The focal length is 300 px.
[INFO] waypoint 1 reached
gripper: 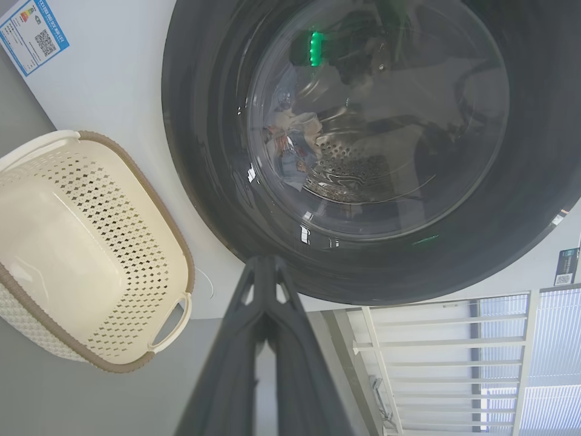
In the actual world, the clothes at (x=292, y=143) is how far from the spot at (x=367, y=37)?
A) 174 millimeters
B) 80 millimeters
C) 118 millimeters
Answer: A) 174 millimeters
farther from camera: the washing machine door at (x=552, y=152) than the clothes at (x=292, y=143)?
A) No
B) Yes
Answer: A) No
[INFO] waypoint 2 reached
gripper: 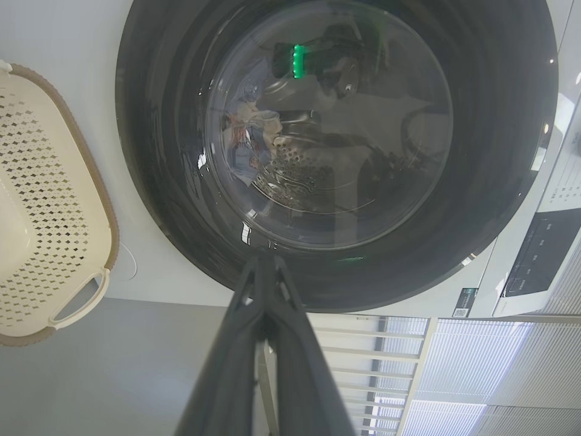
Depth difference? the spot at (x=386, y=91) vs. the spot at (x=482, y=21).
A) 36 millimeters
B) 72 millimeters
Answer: B) 72 millimeters
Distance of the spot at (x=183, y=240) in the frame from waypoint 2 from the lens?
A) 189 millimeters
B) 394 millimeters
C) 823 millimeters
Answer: B) 394 millimeters
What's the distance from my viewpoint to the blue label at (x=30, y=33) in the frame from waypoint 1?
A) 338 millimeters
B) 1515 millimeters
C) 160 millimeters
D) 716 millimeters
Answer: A) 338 millimeters
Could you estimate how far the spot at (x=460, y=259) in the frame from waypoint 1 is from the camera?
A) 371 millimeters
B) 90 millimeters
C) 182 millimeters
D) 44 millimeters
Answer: A) 371 millimeters
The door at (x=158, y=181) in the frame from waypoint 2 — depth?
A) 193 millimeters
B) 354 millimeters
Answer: B) 354 millimeters
